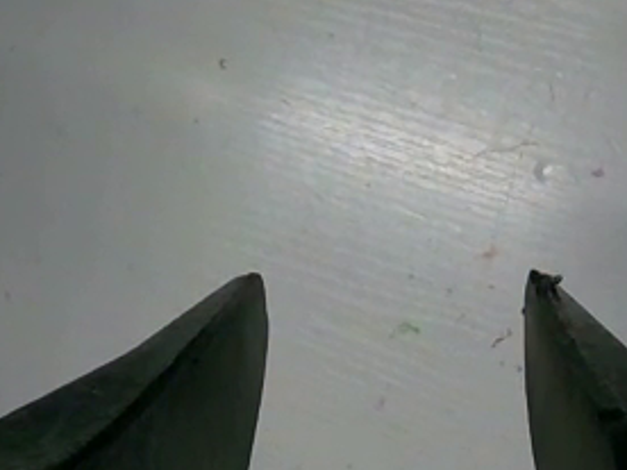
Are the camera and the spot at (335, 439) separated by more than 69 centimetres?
no
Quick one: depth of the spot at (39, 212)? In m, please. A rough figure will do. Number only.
0.34
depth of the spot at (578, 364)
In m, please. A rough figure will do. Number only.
0.10
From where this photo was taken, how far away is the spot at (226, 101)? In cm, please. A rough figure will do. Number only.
29
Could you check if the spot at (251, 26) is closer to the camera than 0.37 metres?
yes
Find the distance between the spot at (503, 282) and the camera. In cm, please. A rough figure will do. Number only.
26
